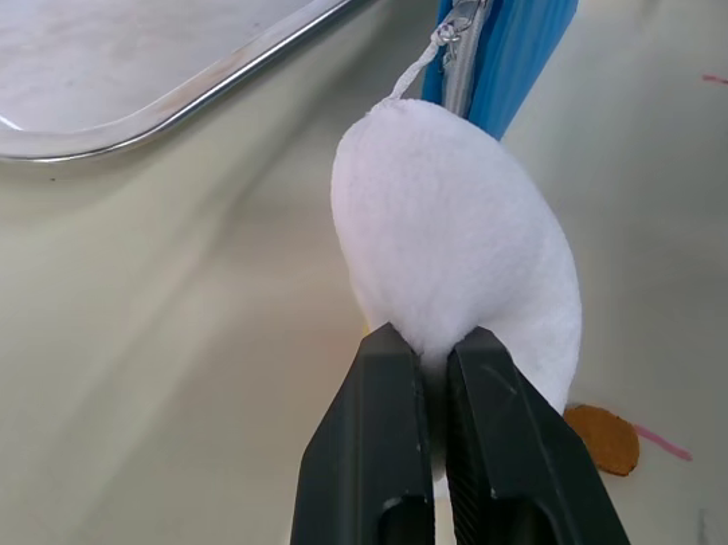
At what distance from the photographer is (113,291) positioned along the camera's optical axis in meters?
0.154

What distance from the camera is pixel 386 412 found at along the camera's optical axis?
6.6cm

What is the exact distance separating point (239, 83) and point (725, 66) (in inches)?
9.09

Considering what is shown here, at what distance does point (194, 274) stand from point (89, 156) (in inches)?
2.18

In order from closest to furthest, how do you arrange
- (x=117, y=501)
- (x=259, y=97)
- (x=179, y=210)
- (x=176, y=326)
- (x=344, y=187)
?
(x=344, y=187)
(x=117, y=501)
(x=176, y=326)
(x=179, y=210)
(x=259, y=97)

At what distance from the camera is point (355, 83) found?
0.721 ft

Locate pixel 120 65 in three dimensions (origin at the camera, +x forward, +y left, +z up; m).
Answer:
(0.221, 0.102, 0.086)

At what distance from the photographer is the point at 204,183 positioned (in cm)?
18.1

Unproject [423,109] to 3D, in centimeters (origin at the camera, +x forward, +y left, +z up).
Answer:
(8.9, -1.0, 2.8)

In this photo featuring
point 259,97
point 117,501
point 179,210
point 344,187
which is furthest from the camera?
point 259,97

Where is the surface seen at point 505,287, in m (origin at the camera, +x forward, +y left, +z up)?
(0.089, -0.024, -0.003)

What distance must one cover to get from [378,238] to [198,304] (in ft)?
0.284

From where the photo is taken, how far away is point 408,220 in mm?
85

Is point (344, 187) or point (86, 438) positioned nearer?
point (344, 187)

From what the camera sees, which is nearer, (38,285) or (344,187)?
(344,187)

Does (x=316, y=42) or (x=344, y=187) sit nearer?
(x=344, y=187)

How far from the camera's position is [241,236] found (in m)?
0.169

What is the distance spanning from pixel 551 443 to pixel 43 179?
177mm

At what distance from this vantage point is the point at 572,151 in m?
0.204

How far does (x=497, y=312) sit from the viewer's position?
0.088 meters

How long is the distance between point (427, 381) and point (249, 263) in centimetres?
9.8

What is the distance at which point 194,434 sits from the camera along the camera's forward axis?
132mm

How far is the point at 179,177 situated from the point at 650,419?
0.541 ft
